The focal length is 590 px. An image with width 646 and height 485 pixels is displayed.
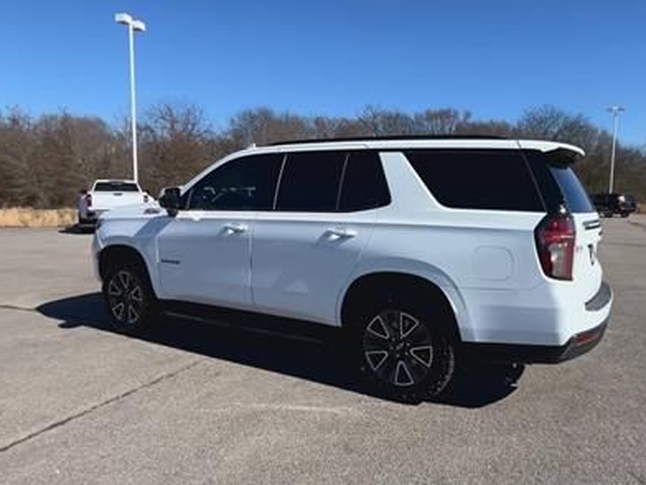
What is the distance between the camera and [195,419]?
13.9ft

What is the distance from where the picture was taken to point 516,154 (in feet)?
13.5

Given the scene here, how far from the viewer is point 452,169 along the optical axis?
4331 millimetres

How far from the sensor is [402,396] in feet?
14.7

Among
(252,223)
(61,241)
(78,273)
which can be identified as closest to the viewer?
(252,223)

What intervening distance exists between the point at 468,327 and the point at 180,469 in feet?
6.82

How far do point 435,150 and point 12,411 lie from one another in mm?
3605

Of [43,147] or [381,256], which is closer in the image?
[381,256]

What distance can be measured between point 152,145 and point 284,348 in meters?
32.2

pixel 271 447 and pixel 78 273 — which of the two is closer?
pixel 271 447

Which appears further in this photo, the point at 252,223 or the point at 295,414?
the point at 252,223

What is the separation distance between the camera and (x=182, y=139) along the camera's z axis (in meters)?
34.7

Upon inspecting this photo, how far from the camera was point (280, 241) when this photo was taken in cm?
506

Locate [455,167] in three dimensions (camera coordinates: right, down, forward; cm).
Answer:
(99, -56, 432)

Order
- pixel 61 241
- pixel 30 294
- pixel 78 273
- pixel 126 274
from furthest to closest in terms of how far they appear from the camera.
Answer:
pixel 61 241 → pixel 78 273 → pixel 30 294 → pixel 126 274

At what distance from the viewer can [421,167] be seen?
14.6 feet

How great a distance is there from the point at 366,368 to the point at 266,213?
5.33 feet

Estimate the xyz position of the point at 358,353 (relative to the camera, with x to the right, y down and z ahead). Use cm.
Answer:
(29, 89, 471)

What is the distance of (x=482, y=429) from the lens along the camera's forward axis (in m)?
3.96

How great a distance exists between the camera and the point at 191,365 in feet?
18.0

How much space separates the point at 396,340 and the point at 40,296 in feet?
20.8

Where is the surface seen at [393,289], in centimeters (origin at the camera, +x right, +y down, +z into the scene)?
(54, 36, 446)

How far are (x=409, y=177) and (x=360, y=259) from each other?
0.74 metres
